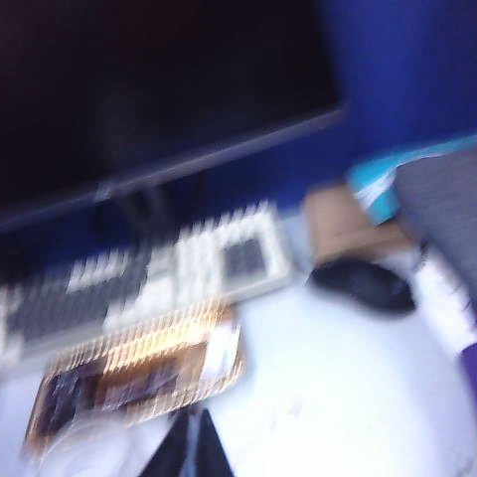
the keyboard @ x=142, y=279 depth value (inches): 24.1
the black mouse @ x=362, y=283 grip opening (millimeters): 47
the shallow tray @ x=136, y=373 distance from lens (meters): 0.490
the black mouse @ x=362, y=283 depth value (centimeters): 47.3
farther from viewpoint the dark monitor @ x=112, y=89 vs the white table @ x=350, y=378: dark monitor
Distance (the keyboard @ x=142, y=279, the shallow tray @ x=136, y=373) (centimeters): 15.2
